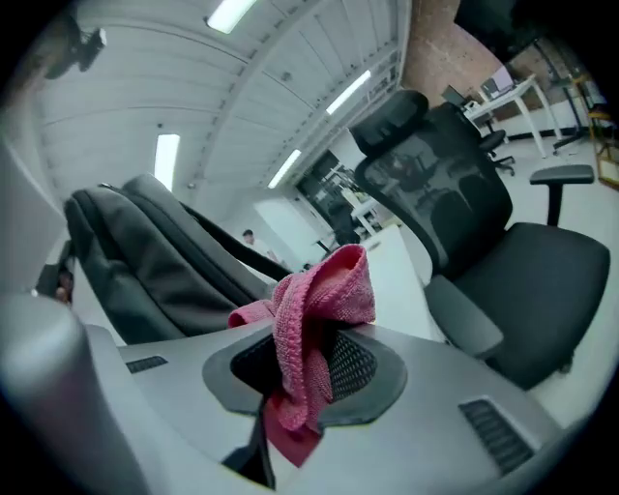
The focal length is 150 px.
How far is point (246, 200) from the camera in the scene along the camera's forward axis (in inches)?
137.25

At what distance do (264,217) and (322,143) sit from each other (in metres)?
3.01

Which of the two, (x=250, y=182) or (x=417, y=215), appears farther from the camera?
(x=250, y=182)

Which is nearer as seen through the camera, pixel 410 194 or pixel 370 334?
pixel 370 334

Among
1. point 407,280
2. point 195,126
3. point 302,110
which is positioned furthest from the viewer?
point 302,110

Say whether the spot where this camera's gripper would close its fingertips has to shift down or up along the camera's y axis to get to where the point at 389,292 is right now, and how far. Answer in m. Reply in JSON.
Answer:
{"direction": "down", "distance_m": 0.038}

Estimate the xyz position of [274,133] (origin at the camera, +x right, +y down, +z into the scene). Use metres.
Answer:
(-0.667, -2.279, 2.542)

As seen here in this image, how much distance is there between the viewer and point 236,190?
336.0cm

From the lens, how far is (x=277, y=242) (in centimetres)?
361.9

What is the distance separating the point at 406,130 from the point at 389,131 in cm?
6.8

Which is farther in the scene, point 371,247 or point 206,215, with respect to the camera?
point 206,215

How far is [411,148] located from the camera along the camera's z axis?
407 mm

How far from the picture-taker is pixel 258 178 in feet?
12.04

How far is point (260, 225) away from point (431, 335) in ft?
12.41

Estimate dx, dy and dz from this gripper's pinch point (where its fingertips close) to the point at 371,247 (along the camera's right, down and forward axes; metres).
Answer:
(0.236, -0.045, 0.382)

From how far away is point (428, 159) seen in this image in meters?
0.39

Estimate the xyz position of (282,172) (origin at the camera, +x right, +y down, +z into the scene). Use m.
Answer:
(-0.589, -1.787, 3.371)

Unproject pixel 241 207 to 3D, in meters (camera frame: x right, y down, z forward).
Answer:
(-1.740, -0.997, 3.637)

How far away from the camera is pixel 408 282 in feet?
0.76

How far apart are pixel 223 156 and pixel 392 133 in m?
2.69

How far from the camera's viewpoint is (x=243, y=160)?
8.591 feet

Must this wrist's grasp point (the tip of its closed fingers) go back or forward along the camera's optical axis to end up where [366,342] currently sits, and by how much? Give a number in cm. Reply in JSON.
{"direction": "back", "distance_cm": 4.2}

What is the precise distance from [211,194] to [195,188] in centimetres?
69.6

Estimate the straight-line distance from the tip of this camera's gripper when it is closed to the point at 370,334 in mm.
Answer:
57

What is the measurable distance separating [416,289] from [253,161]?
11.777 feet

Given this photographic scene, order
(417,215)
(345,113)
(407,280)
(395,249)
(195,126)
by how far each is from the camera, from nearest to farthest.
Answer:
(407,280), (395,249), (417,215), (195,126), (345,113)

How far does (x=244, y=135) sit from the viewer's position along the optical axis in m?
2.06
